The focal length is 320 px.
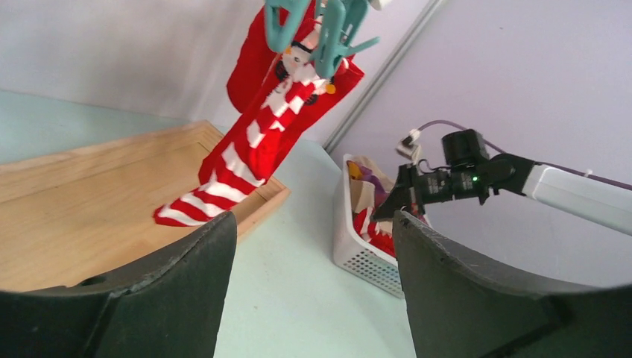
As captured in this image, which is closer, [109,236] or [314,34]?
[314,34]

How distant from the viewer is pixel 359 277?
2.157 feet

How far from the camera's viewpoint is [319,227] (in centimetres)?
71.0

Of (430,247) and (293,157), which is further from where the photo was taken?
(293,157)

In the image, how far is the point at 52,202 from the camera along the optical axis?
400 millimetres

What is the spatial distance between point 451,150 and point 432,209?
0.35 meters

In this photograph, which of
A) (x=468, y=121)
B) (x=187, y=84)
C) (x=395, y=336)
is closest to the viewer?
(x=395, y=336)

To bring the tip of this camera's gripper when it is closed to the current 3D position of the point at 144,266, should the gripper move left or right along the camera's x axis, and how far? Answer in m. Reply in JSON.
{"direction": "left", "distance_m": 0.045}

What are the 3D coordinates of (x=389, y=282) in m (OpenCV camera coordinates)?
(0.144, 0.205, 0.641)

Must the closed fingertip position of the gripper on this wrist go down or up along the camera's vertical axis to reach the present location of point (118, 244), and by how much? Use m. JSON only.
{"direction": "down", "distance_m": 0.065}

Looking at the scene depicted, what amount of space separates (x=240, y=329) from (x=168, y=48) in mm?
502

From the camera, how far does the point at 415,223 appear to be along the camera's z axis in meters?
0.12

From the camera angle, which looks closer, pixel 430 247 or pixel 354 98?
pixel 430 247

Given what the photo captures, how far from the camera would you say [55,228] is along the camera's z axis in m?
0.38

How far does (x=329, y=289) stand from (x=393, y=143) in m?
0.54

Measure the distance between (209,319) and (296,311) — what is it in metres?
0.42

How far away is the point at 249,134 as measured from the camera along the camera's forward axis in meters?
0.30

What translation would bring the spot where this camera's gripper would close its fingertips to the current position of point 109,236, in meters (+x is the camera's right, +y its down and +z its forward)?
(-0.268, 0.055, 0.261)

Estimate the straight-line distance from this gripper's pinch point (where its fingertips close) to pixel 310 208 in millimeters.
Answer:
600

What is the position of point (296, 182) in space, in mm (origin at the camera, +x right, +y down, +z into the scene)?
(-51, 5, 800)

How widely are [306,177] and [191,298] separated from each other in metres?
0.75

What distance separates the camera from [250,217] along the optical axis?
20.57 inches

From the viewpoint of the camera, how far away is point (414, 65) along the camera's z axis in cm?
93.4

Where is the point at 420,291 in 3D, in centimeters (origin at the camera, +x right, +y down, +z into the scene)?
(3.5, 3.8, 11.0)

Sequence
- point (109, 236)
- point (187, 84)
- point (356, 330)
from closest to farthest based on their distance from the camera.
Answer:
point (109, 236), point (356, 330), point (187, 84)

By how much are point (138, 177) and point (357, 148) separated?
69.1cm

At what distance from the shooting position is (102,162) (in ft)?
1.52
